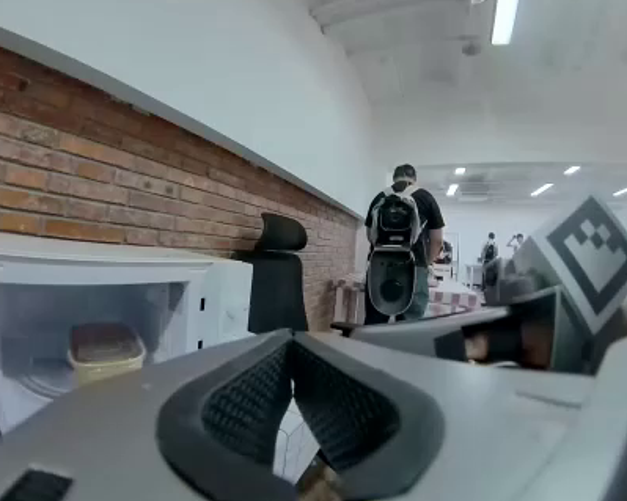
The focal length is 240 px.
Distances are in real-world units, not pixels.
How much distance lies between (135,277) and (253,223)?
913mm

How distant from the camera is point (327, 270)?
2.126m

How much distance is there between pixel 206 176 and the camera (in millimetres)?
863

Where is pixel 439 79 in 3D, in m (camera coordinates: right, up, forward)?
(1.510, 1.889, 2.160)

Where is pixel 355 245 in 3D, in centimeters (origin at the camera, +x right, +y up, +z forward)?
(52.0, 5.3, 290.9)

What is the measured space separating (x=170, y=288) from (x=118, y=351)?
0.140 metres

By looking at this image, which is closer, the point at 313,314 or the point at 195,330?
the point at 195,330

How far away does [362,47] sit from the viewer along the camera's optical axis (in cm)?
185.3

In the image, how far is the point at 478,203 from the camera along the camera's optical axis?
351.6 cm

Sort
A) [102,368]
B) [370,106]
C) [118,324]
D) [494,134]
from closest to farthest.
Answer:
[102,368] → [118,324] → [494,134] → [370,106]

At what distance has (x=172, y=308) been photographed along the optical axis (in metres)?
0.382

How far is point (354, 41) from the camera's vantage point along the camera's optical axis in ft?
5.809

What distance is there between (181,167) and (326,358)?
0.892 m

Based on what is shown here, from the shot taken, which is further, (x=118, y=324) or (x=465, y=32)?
(x=465, y=32)

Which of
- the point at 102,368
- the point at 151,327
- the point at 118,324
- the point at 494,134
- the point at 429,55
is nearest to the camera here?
the point at 102,368

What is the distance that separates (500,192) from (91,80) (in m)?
4.678

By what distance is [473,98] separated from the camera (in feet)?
7.074

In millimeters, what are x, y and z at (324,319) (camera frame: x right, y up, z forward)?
(103, -619, 2120)

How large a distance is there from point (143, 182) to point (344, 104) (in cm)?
192.6

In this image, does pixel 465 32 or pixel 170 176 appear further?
pixel 465 32

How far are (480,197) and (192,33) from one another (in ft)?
14.162

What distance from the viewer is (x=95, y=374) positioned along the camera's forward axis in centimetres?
23.3

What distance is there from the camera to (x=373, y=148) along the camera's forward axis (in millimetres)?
2821
